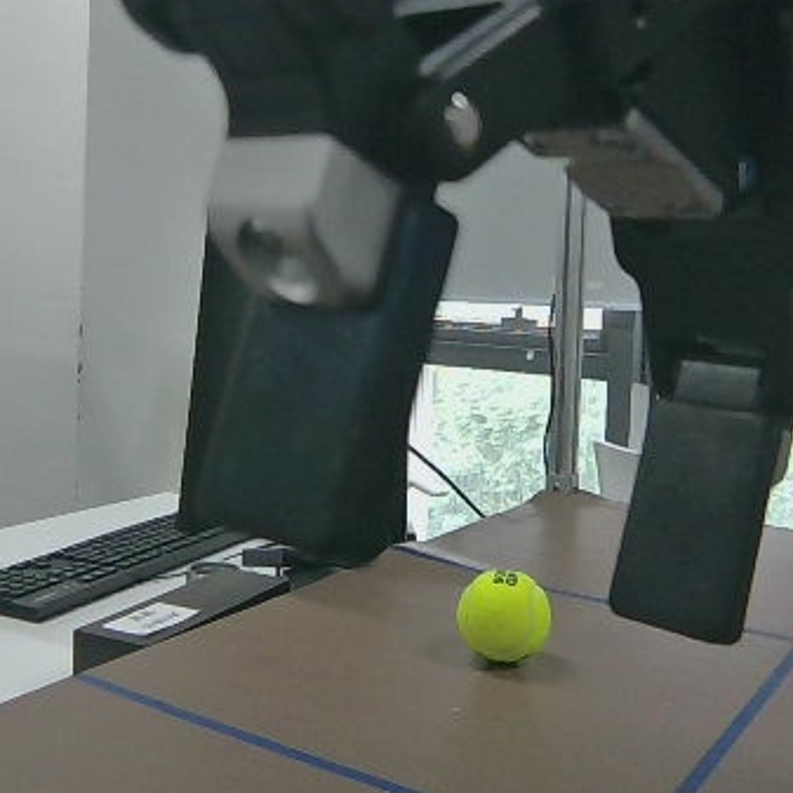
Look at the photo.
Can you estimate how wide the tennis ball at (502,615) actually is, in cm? Around 6.7 centimeters, I'd say.
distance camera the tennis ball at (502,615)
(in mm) Around 784 millimeters.
